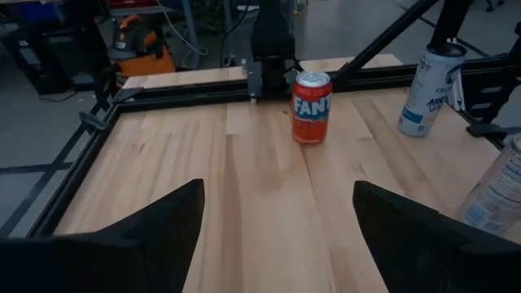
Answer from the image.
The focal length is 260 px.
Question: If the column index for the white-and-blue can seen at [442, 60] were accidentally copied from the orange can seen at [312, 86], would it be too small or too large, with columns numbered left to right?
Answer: Too small.

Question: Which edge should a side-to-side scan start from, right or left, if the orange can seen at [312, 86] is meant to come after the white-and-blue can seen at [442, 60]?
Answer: Right.

